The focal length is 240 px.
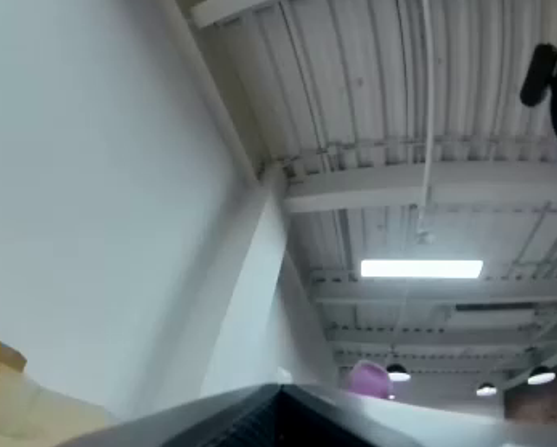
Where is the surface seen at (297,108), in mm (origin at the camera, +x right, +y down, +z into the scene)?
(144, -861, 1767)

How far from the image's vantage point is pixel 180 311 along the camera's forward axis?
1.15 m

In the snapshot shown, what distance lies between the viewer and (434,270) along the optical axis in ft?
6.65

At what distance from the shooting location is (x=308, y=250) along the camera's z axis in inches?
113.65

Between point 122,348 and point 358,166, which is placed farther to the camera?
point 358,166

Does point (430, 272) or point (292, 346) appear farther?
point (292, 346)

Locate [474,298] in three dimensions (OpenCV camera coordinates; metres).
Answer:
(2.642, 0.903, 2.632)

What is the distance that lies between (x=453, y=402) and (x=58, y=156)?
215.33 inches

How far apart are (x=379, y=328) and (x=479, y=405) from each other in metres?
2.38

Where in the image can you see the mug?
(13, 405)

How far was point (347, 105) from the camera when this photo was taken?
167.2 cm

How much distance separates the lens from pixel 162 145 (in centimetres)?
114.6

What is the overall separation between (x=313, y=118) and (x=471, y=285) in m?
2.87

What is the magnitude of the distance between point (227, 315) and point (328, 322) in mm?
3193

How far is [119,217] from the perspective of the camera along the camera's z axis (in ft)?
2.94

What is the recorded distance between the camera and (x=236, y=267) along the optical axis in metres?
1.34

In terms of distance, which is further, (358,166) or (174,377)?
(358,166)

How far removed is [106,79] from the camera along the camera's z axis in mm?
843
